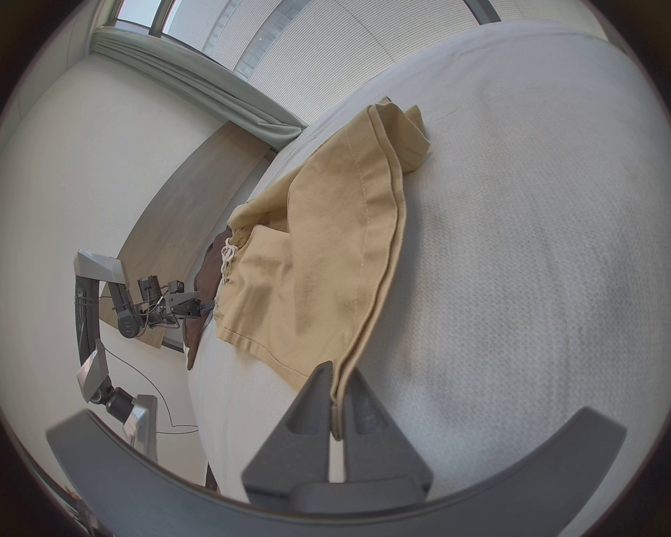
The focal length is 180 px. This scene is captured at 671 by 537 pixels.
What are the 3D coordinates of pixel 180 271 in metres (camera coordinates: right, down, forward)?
(-0.781, 0.012, 0.758)

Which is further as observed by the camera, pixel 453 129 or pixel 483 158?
pixel 453 129

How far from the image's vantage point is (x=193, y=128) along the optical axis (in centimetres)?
83.6

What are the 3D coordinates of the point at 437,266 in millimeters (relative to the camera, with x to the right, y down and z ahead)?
(51, -1, 81)

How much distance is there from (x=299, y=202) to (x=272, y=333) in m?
0.114

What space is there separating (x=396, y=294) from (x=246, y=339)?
0.497 feet

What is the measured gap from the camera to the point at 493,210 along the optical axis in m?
0.068

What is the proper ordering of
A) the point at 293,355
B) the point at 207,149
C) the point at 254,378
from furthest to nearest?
the point at 207,149 > the point at 254,378 > the point at 293,355

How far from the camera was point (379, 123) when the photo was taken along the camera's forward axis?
79 millimetres

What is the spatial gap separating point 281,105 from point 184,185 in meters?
0.809

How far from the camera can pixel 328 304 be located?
112 mm

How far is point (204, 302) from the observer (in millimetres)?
402

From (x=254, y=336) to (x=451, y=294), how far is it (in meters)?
0.169

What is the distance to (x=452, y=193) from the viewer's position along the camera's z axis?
8.9cm

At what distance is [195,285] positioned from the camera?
503 mm

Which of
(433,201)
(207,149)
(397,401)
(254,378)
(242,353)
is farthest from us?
(207,149)

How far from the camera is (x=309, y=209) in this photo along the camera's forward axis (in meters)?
0.134

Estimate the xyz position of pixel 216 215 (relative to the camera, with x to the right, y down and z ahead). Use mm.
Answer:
(-680, -311, 919)

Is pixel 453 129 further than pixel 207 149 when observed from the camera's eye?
No

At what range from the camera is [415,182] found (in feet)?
0.378

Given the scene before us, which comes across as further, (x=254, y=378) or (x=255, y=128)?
(x=255, y=128)

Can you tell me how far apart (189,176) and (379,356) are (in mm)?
1280

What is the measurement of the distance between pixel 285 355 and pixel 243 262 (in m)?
0.141
